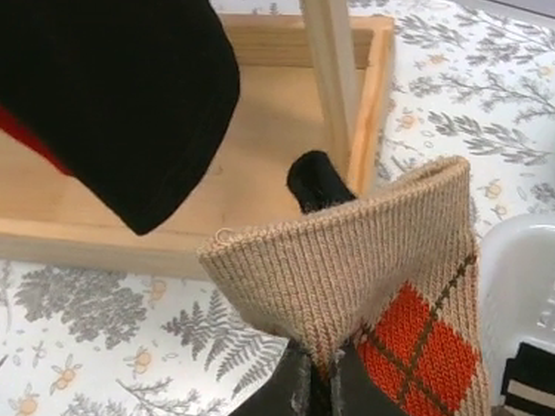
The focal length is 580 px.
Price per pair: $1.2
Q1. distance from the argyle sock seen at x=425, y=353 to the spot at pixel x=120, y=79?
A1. about 16.7 centimetres

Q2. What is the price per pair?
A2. $1.2

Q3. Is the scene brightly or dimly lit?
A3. Brightly lit

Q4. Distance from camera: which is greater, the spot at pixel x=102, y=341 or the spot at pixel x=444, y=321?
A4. the spot at pixel x=102, y=341

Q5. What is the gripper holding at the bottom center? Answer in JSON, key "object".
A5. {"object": "tan knit sock"}

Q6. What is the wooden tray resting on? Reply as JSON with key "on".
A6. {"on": "a white surface with a plant print"}

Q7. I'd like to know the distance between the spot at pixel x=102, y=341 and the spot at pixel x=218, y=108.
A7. about 25.1 centimetres

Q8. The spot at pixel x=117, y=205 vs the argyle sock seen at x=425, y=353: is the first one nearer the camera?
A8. no

